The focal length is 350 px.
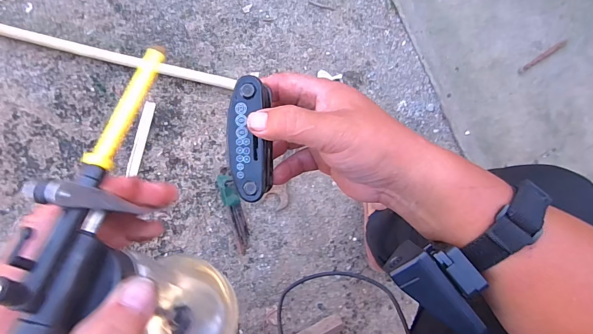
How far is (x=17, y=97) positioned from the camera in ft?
2.25

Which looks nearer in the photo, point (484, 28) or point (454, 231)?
point (454, 231)

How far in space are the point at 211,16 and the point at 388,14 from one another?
0.38m

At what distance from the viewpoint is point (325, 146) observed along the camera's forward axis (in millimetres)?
228

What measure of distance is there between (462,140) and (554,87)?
9.12 inches

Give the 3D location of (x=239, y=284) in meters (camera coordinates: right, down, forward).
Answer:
(-0.122, 0.253, 0.756)

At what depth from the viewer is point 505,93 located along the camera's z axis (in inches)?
30.21

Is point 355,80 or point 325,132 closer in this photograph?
point 325,132

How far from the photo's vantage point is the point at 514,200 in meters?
0.22

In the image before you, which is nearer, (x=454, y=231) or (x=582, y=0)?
(x=454, y=231)

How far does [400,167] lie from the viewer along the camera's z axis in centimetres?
23.3

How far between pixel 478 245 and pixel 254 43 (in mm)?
633

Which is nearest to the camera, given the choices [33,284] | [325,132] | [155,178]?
[33,284]

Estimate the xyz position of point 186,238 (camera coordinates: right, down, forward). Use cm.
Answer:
(-23.2, 15.0, 73.8)

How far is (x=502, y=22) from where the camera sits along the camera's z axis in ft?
2.48

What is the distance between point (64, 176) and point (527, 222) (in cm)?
77.4

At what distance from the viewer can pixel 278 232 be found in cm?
74.6

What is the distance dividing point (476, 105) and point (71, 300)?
0.81 m

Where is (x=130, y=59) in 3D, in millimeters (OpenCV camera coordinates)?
(-337, -218, 712)

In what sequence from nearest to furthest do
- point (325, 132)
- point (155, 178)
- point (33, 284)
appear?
point (33, 284) → point (325, 132) → point (155, 178)

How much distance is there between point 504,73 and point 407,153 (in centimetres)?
68.3

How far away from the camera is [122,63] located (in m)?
0.71

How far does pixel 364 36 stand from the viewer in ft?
2.48
